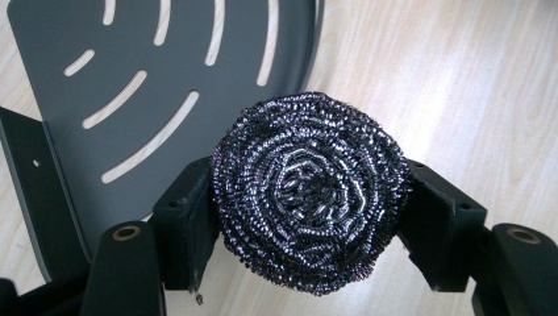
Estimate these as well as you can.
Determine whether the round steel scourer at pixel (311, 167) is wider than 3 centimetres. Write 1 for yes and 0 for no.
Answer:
1
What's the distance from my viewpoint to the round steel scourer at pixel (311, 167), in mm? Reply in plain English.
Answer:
In camera coordinates, the round steel scourer at pixel (311, 167) has a depth of 78 millimetres.
